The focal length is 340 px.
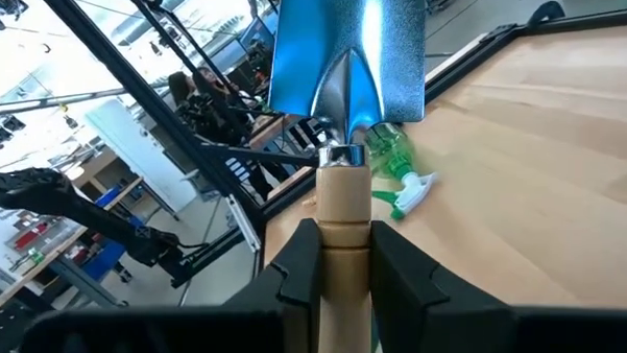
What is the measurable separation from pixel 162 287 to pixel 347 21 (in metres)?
3.989

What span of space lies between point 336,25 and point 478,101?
60.7 cm

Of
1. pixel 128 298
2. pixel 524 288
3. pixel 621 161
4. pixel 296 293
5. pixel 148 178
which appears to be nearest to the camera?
pixel 296 293

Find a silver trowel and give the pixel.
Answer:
(346, 55)

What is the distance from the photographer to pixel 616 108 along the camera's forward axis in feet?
1.283

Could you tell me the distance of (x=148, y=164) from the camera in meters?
5.217

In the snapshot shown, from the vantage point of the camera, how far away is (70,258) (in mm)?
3646

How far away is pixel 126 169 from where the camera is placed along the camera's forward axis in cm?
527.1

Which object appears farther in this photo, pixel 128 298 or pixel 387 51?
pixel 128 298

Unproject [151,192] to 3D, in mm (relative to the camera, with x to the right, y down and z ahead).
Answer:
(-2546, 255, 5316)

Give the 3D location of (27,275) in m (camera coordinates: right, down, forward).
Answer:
(-2.674, 0.924, 3.139)

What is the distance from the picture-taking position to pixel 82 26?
0.642m

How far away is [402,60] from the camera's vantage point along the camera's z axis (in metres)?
0.104

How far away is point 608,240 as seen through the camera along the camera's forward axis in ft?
0.913

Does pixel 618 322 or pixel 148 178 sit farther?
pixel 148 178

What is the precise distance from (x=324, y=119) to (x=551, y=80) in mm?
570

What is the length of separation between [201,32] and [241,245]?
14.591 ft

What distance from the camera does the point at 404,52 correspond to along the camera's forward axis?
0.341ft
